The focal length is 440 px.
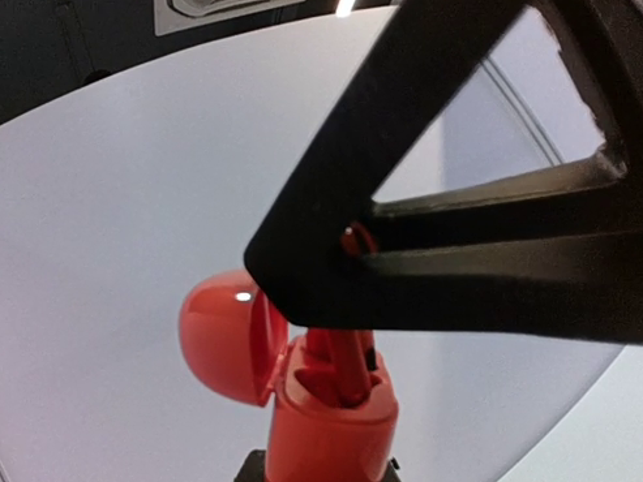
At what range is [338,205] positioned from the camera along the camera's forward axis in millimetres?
53

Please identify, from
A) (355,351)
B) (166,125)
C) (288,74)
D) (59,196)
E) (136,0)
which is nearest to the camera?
(355,351)

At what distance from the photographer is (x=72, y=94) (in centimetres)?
66.7

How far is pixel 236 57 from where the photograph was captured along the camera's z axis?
30.45 inches

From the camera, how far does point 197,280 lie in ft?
2.078

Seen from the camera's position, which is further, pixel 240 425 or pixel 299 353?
pixel 240 425

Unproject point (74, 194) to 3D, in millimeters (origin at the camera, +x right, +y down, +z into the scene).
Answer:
(-389, -73, 624)

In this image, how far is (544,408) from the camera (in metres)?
0.697

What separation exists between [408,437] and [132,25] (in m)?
2.240

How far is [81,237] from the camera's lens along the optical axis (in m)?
0.608

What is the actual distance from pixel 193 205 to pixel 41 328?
30.5 centimetres

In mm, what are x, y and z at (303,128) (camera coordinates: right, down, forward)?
(-32, -198, 760)

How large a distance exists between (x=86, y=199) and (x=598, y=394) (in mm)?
949

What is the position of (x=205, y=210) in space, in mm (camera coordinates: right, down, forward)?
(-179, -47, 668)

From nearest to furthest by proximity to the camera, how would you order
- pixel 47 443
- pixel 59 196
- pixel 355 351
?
pixel 355 351
pixel 47 443
pixel 59 196

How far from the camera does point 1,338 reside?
0.534 m

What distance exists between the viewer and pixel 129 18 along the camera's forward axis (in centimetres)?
191.4

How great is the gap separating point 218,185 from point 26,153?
0.342 meters

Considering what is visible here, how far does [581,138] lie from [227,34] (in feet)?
7.246

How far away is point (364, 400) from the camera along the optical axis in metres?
0.071

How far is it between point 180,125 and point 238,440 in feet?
1.662

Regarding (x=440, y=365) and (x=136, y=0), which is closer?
(x=440, y=365)

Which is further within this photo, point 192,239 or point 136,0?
point 136,0
